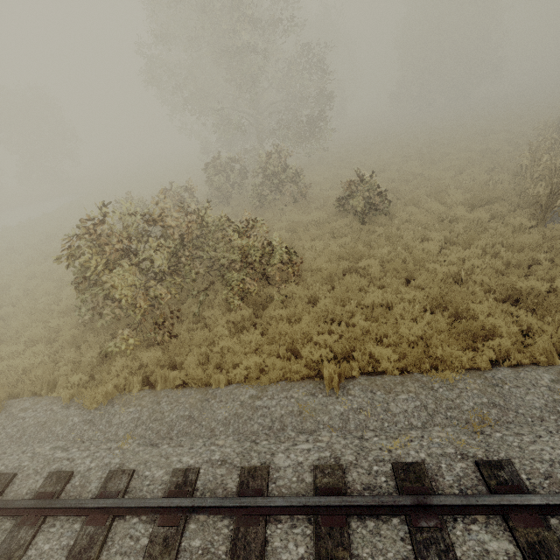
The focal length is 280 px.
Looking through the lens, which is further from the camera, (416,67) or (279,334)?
(416,67)

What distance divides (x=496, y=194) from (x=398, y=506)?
12240 mm

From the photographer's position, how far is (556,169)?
9.81 m

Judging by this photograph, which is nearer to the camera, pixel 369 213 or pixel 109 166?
pixel 369 213

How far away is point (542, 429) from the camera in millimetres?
3879

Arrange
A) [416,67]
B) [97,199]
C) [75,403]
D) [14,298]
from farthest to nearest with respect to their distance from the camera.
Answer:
[416,67], [97,199], [14,298], [75,403]

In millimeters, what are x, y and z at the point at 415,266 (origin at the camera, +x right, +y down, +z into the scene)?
(4093, -411, 8477)

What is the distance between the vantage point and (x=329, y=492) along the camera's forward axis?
3.55m

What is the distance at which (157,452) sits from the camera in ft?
14.6

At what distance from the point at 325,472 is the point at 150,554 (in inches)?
90.1

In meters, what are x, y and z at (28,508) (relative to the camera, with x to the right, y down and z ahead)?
(-3.46, 3.15, 3.85)

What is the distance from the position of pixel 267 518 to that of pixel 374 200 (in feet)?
35.1

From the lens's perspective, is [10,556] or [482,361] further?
[482,361]

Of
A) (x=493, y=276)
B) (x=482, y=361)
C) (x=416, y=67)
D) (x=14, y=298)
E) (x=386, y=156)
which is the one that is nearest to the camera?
(x=482, y=361)

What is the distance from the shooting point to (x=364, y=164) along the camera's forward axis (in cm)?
1888

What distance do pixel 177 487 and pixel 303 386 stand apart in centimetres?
247

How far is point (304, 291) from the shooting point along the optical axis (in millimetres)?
7961

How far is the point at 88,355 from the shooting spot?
716 cm

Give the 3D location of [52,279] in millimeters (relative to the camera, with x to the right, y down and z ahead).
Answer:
(-9737, -19, 11961)

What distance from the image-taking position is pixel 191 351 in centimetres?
686

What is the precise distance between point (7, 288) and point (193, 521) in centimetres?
1407

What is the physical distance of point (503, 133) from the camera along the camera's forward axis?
19.9 m
